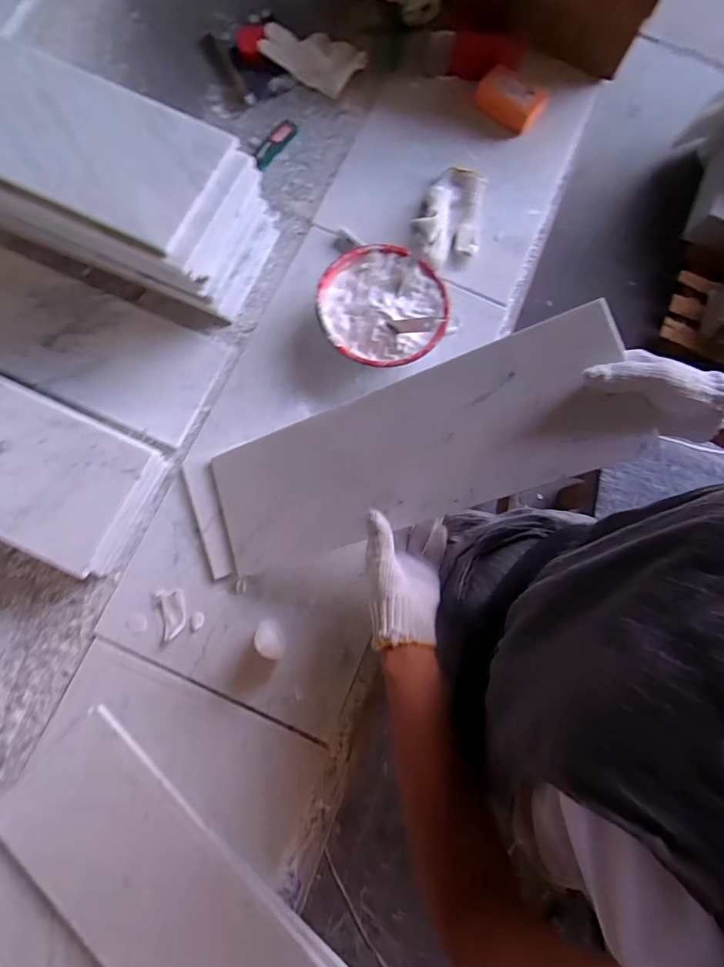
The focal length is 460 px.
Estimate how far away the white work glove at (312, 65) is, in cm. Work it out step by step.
Edge pixels: (264, 24), (360, 70)
Real span ≈ 16.3 cm
Span in pixels = √((360 - 264)² + (70 - 24)²) = 106 px
Depth = focal length × real span / span in pixels = 460 × 16.3 / 106 = 70.7 cm
